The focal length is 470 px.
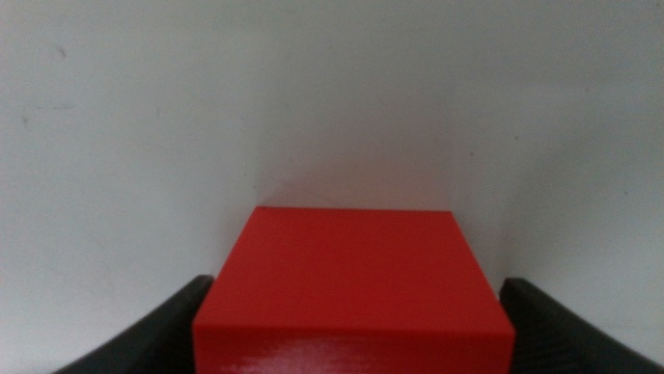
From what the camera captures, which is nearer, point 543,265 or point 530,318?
point 530,318

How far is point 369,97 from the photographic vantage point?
4.26 inches

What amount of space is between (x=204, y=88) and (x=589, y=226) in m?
0.098

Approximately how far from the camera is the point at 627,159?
110mm

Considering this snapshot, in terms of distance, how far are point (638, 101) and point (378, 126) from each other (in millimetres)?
59

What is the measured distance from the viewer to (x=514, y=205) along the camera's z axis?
0.375ft

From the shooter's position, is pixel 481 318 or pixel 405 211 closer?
pixel 481 318

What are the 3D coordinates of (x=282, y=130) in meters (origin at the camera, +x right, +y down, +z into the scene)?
(-0.010, -0.014, 0.112)

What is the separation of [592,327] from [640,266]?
39 mm

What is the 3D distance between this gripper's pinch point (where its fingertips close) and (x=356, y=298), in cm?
3.6

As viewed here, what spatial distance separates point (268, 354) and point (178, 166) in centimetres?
5.6

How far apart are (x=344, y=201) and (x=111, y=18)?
0.223 feet

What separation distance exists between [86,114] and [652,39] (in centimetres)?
13.0

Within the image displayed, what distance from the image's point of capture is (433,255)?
99 mm

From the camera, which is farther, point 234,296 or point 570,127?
point 570,127

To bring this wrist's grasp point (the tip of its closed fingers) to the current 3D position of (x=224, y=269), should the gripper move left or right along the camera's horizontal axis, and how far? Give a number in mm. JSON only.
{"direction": "left", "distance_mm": 28}

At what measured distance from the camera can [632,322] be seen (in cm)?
12.2

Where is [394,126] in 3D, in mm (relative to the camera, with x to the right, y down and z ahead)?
(16, -15, 110)

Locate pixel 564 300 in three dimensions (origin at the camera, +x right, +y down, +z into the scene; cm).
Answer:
(6.2, 2.9, 12.2)

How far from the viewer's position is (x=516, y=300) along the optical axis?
0.344 feet

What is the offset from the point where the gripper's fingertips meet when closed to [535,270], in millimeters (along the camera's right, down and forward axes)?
(46, -11, 0)

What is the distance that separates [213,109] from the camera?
0.111 metres

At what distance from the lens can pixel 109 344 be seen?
0.085 meters

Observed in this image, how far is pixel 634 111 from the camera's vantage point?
0.107 metres
